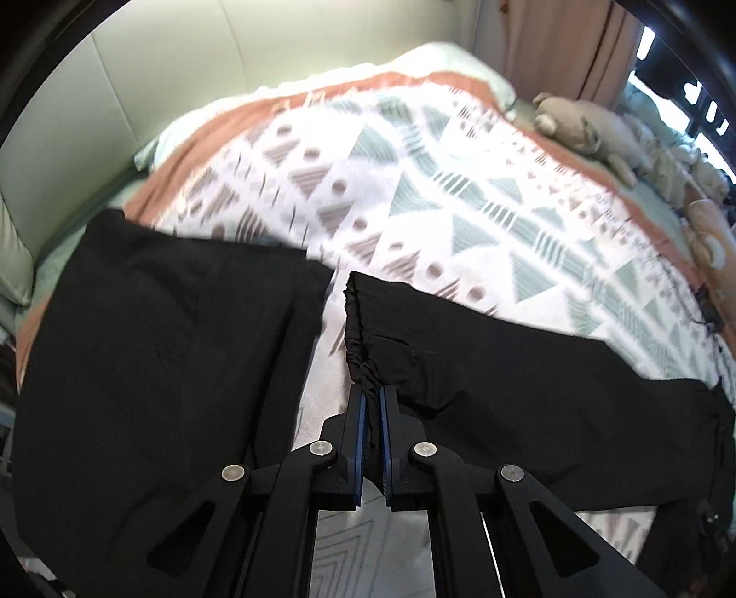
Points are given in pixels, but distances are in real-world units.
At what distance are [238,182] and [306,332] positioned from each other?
0.167 m

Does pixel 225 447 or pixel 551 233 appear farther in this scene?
pixel 551 233

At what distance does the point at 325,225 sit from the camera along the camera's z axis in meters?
0.255

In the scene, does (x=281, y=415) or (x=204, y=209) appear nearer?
(x=281, y=415)

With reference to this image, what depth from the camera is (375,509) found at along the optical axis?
0.146m

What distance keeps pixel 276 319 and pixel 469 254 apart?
202 millimetres

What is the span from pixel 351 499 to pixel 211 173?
0.303 m

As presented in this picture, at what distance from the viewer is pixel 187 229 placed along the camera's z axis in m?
0.228

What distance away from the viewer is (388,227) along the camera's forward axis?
0.283 m

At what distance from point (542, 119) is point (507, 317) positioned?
29.79 inches

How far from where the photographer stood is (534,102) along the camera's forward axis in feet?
1.967

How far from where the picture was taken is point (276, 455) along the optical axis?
0.149m

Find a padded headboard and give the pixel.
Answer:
(138, 92)

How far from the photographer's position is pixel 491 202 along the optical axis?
0.332m

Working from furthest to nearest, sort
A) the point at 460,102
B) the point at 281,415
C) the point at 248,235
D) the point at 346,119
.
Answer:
the point at 460,102 → the point at 346,119 → the point at 248,235 → the point at 281,415

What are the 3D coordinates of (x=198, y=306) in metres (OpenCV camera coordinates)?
(-0.118, -0.008, 0.172)

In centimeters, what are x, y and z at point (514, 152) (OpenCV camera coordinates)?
(28.3, -32.4, 43.2)

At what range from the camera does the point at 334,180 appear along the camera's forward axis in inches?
10.08
